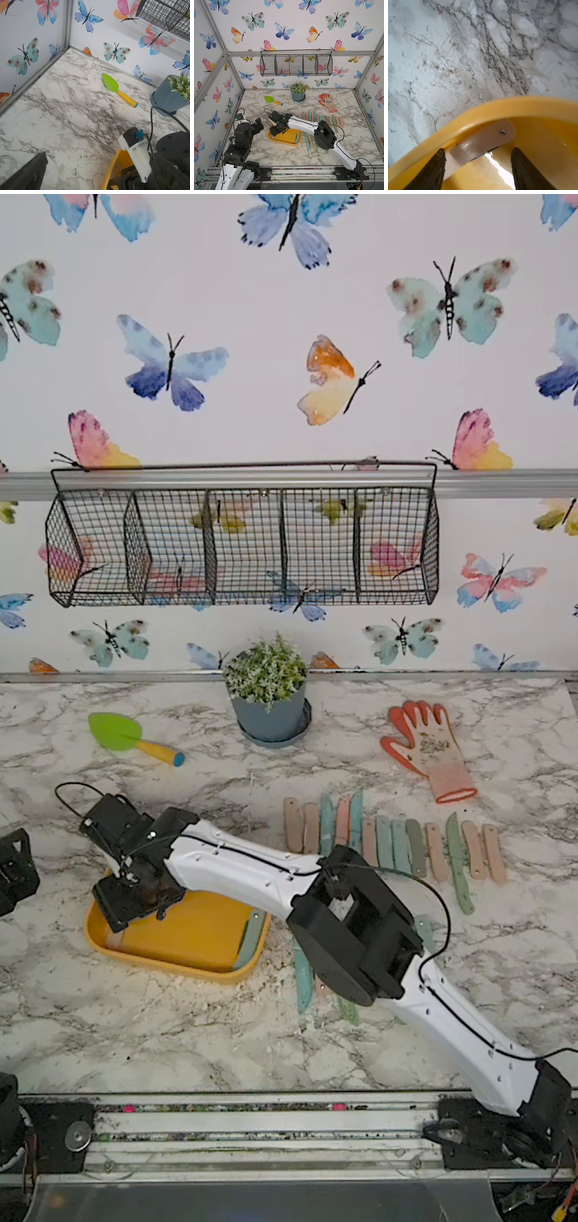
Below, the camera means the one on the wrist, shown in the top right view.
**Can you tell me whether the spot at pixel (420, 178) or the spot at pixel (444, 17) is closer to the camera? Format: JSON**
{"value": "spot at pixel (420, 178)"}

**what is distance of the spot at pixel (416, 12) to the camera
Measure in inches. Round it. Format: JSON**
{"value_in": 4}

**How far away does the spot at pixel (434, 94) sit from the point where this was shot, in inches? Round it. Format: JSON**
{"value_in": 4}

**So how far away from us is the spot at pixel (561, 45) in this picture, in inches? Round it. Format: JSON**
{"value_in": 3}

